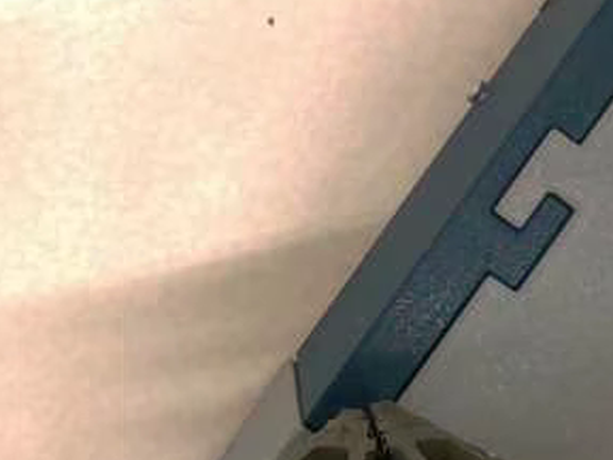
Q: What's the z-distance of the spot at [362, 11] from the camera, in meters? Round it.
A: 0.16 meters or so.
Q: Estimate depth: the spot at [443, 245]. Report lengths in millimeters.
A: Somewhere near 142 millimeters.
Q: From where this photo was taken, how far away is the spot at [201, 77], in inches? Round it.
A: Close to 6 inches.
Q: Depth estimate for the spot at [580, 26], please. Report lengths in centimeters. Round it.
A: Close to 14 centimeters.
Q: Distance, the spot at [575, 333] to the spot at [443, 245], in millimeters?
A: About 25 millimeters.
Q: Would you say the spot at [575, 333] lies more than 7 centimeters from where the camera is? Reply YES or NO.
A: YES
